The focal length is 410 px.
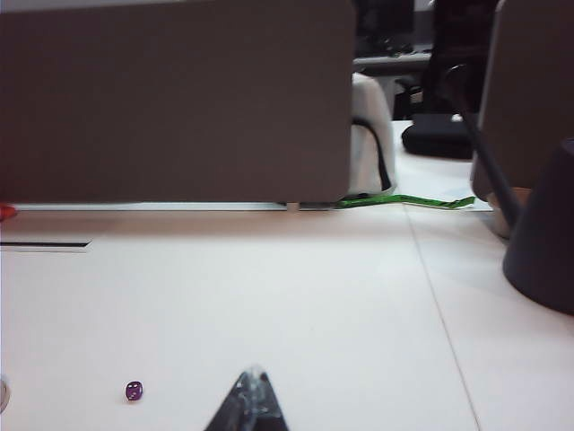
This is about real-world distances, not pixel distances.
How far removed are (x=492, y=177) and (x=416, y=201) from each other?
178mm

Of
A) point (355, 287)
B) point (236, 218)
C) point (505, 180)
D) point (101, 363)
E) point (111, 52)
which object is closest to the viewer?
point (101, 363)

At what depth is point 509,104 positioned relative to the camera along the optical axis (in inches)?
24.37

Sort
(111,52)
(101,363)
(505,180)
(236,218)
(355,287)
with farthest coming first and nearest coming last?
(236,218)
(111,52)
(505,180)
(355,287)
(101,363)

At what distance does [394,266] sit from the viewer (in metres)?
0.557

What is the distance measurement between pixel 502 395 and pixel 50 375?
43.0 cm

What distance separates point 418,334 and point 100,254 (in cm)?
47.2

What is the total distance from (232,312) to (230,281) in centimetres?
6.6

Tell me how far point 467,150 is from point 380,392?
72.4 cm

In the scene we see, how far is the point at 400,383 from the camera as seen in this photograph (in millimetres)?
379

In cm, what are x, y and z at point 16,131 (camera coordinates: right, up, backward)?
(-47.4, 14.2, -70.3)

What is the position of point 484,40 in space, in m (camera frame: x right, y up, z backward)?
(1.182, 1.063, -2.516)

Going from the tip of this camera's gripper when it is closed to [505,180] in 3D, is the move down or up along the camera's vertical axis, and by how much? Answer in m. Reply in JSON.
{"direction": "up", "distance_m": 0.083}

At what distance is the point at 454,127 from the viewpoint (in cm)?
101.2

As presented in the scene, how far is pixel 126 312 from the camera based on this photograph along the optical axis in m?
0.496

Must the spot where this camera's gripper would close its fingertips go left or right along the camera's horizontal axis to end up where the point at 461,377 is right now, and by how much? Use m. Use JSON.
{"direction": "right", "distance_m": 0.166}

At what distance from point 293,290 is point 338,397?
16.9cm

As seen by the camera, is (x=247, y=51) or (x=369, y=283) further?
(x=247, y=51)

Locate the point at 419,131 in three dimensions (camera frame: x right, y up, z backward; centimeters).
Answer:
(31.4, 20.4, -101.0)

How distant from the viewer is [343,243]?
62.1 centimetres

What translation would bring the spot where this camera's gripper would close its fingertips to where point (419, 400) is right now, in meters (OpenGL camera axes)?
(0.121, -0.127, -0.266)

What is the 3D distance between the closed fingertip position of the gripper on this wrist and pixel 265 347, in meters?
0.350

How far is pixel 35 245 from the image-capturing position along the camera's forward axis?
66.2 centimetres

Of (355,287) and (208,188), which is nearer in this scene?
(355,287)

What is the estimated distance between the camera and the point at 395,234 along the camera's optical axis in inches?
25.20

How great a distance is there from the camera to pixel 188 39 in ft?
1.977

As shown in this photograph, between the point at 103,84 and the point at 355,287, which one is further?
the point at 103,84
